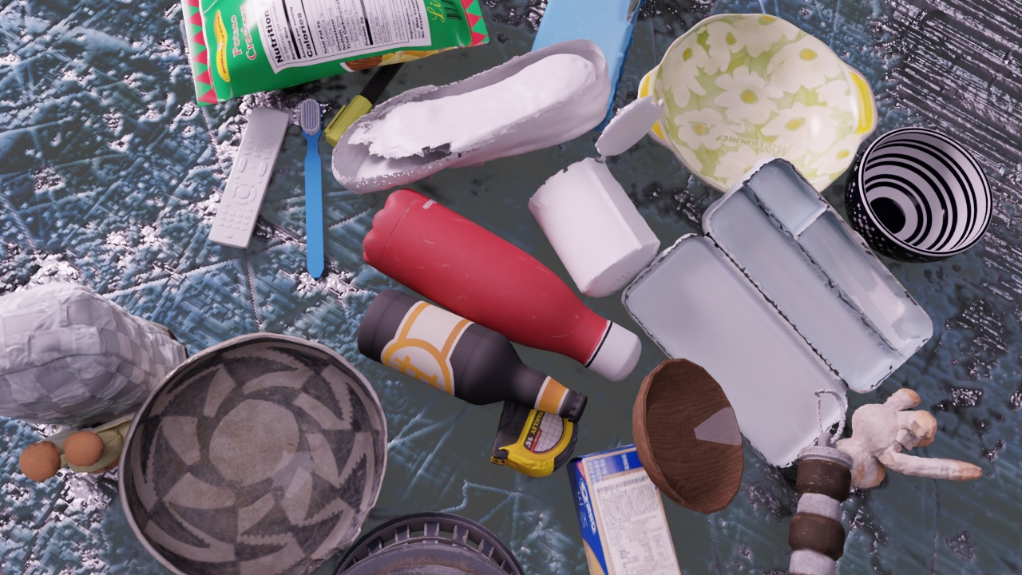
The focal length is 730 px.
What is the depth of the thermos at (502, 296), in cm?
59.9
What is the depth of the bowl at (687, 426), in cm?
56.0
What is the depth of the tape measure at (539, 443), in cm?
58.6
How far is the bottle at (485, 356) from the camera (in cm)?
57.2
